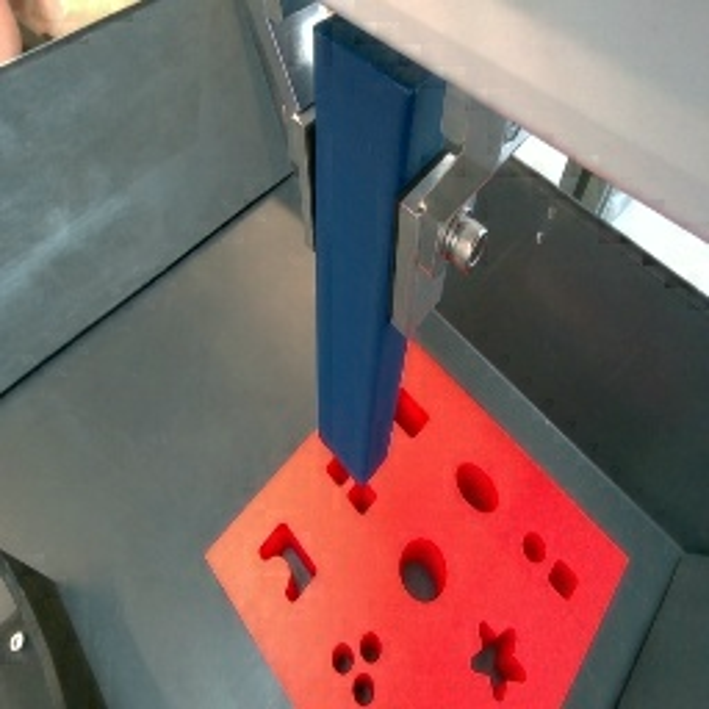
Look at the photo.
the depth at the point at (117, 505)?
389 mm
Let me know the depth of the point at (90, 660).
335 mm
does the point at (267, 253) exceed 700 mm in distance from the camera
Reply YES or NO.
NO
